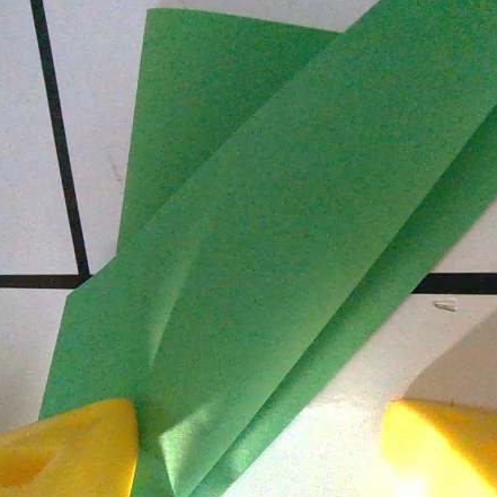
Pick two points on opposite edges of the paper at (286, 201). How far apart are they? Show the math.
Actual size ≈ 7.3 cm
Edge pixels: (139, 68), (399, 304)
Apparent size = √((399 - 139)² + (304 - 68)²) = 351 px
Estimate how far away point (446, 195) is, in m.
0.074
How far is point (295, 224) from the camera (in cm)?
7.6
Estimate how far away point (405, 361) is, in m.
0.086
